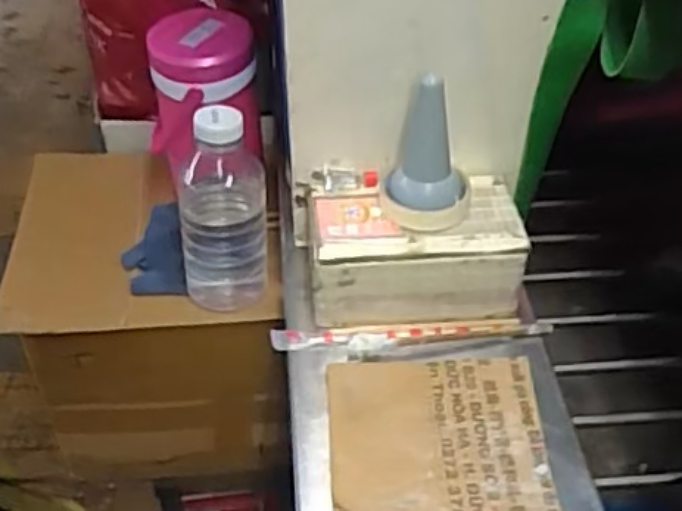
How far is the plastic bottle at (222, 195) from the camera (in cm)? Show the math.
Opposite edges: (222, 104), (222, 312)
Real size ≈ 21.9 cm
Size in pixels = 312 - 104 = 208 px
Focal length ≈ 830 px
Depth = focal length × real size / size in pixels = 830 × 21.9 / 208 = 87.4 cm
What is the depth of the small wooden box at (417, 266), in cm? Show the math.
Opposite edges: (308, 259), (530, 245)
Real size ≈ 21.2 cm
Size in pixels = √((530 - 308)² + (259 - 245)²) = 222 px
Depth = focal length × real size / size in pixels = 830 × 21.2 / 222 = 79.3 cm
